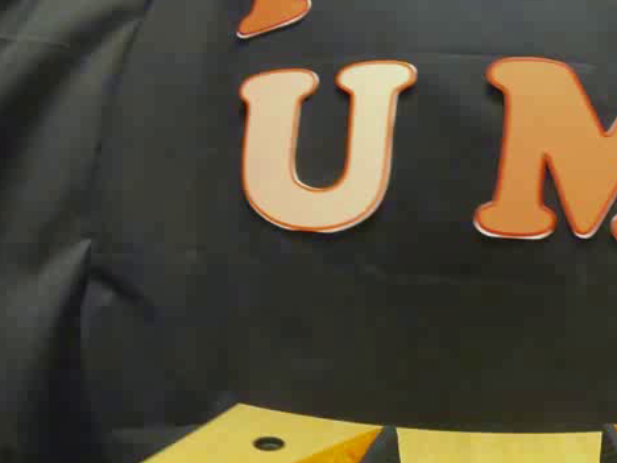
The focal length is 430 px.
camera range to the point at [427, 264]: 24.2 in
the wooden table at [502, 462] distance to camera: 20.0 in
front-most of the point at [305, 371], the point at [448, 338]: the point at [448, 338]
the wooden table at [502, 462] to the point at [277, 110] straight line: 29.9 in
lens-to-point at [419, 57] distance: 24.4 in
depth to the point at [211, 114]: 31.8 in
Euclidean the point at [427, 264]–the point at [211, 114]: 21.1 in
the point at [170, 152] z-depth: 31.4 in
